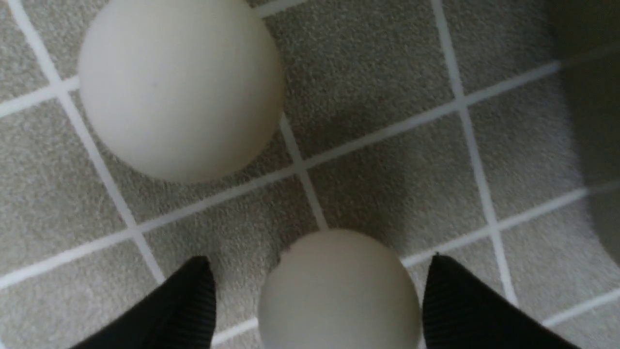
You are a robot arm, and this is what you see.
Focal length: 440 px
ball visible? yes
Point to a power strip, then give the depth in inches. There isn't a power strip in this view.
